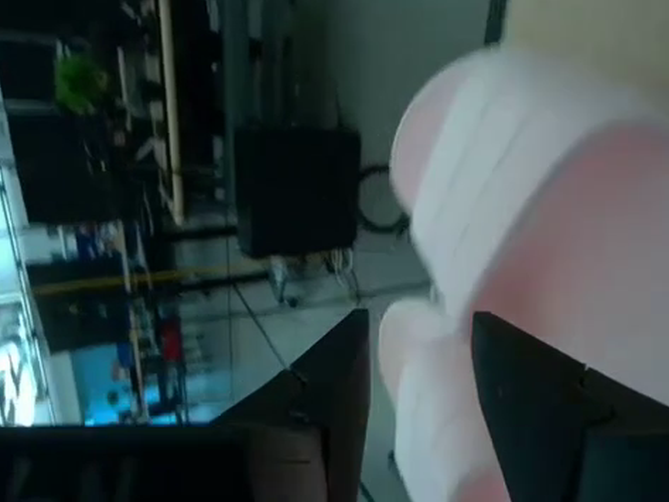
Which of point (139, 265) and point (21, 96) is at the front, depth-wise?
Answer:
That would be point (139, 265).
Which of point (21, 383) and point (289, 310) is at the front, depth-wise?
Answer:
That would be point (289, 310).
Which of point (140, 276) and point (350, 34) is at the front, depth-wise?
Answer:
That would be point (350, 34).
How far away from the viewer does point (157, 386) sit?
Answer:
About 14.6 feet.
Straight-line distance, point (21, 383) to point (140, 276)?
Answer:
I get 8.6 feet.
Q: distance between point (350, 34) and point (139, 265)?
Answer:
Just about 5.5 feet.
